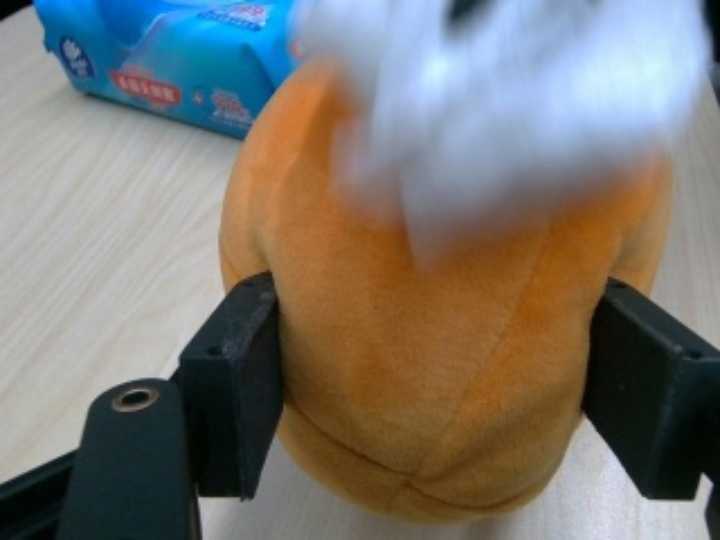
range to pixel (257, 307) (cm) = 8.4
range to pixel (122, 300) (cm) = 22.4
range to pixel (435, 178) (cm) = 6.0
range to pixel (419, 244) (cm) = 7.4
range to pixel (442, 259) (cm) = 7.5
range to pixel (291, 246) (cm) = 8.3
